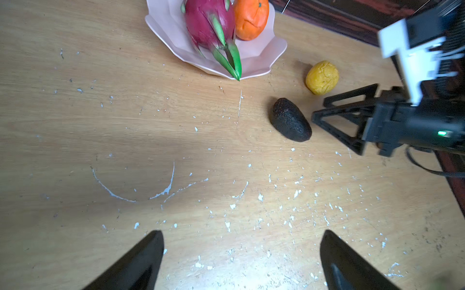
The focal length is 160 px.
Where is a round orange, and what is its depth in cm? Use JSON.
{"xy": [251, 10], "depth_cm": 26.9}
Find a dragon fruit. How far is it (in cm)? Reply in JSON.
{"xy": [209, 15], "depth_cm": 23.7}
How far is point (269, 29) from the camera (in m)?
0.33
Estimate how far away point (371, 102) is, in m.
0.21
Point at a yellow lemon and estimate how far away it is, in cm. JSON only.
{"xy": [322, 79], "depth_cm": 35.8}
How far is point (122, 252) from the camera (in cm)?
19.0
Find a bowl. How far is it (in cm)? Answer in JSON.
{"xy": [260, 51], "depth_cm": 32.6}
